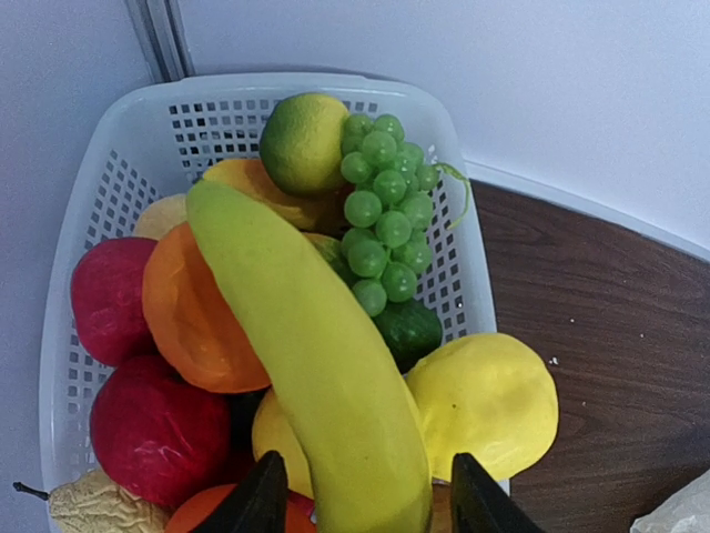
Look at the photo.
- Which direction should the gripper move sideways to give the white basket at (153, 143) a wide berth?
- Right
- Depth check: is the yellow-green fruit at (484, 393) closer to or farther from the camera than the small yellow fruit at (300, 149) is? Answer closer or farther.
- Closer
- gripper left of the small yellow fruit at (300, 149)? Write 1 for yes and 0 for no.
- 0
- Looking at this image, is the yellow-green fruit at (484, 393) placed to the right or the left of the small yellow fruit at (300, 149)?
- Right
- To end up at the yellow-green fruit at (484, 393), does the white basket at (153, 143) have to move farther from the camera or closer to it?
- Closer
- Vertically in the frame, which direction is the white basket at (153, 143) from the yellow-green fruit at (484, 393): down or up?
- Up
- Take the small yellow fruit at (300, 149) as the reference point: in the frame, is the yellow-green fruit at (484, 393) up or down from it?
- Down
